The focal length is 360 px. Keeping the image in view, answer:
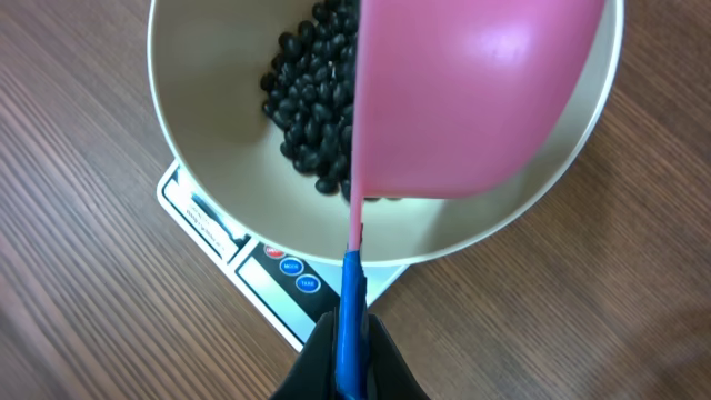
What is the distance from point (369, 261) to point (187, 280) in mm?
176

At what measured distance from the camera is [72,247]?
0.872 ft

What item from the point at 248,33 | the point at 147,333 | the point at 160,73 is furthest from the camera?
the point at 147,333

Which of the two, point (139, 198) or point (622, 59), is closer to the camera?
point (622, 59)

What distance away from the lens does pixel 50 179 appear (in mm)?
270

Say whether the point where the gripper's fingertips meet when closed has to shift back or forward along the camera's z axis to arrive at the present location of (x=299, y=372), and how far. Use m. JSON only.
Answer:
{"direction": "back", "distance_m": 0.032}

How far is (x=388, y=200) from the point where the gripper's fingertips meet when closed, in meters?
0.095

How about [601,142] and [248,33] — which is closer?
[248,33]

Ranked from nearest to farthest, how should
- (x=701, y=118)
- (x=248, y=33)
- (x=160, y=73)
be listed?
1. (x=160, y=73)
2. (x=248, y=33)
3. (x=701, y=118)

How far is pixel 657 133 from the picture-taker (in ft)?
0.658

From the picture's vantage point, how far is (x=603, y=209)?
0.205m

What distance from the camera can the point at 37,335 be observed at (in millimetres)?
271

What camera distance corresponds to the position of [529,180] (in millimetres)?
122

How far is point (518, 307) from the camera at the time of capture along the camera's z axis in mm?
213

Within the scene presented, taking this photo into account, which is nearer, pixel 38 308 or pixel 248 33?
pixel 248 33

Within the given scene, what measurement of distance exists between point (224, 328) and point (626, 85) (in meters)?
0.290

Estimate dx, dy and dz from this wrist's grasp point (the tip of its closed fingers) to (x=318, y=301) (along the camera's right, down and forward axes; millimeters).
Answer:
(-20, 26, 120)

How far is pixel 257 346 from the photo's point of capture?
0.789ft

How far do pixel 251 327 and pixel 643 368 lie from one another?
23.6 centimetres

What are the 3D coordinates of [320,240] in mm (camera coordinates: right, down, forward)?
(-13, 17, 144)

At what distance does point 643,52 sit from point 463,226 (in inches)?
6.71

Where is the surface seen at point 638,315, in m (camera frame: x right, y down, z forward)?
(0.162, 0.066, 0.202)

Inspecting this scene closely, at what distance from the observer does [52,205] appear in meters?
0.269

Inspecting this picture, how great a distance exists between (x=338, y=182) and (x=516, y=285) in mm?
124

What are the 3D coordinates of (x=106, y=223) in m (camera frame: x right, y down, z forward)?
(-0.180, 0.018, 0.261)

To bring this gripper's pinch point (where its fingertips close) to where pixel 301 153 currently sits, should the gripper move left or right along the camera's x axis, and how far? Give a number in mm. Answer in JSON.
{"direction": "left", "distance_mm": 25}

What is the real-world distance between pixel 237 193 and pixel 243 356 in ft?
0.477
